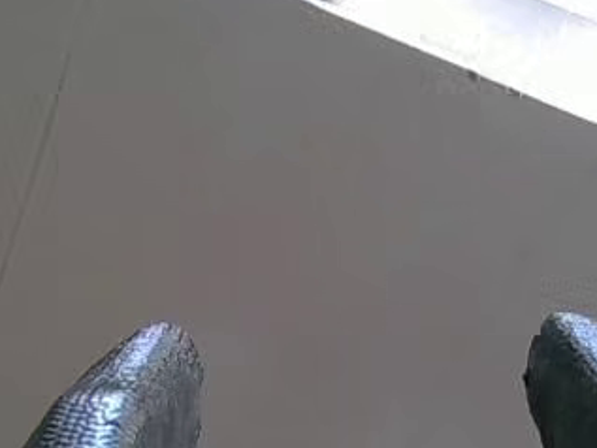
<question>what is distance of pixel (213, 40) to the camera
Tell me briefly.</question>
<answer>Close to 23.6 centimeters.</answer>
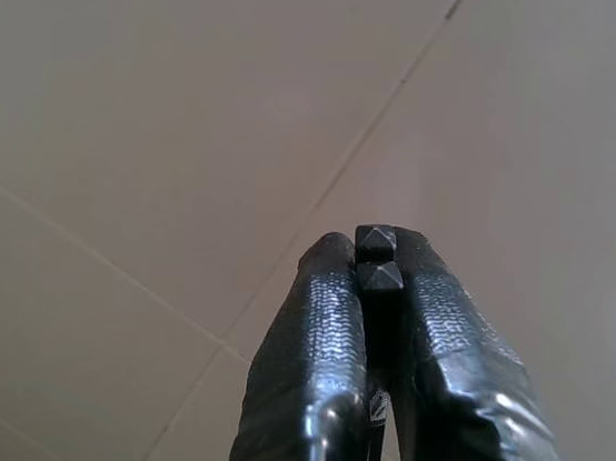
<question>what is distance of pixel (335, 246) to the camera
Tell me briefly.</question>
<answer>Close to 8.8 centimeters.</answer>
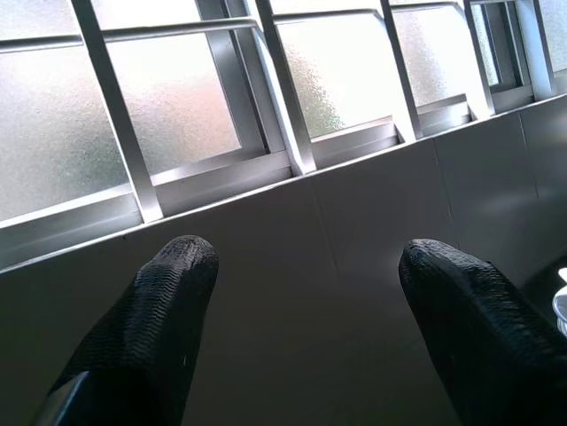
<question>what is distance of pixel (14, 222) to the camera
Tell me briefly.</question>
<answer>Close to 37.0 centimeters.</answer>
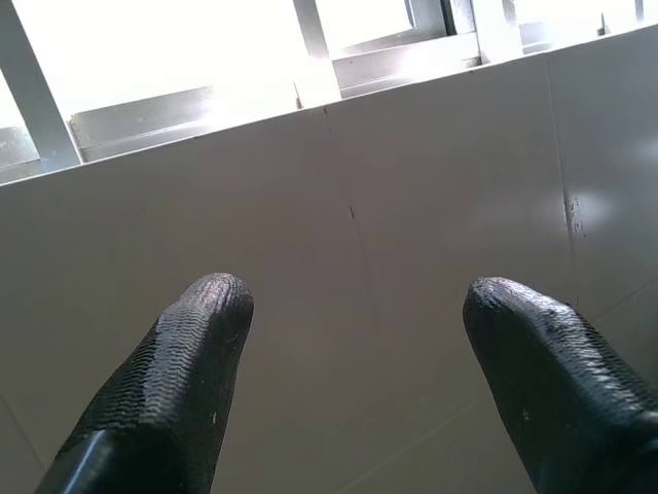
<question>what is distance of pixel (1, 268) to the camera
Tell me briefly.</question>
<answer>Close to 19.0 centimeters.</answer>
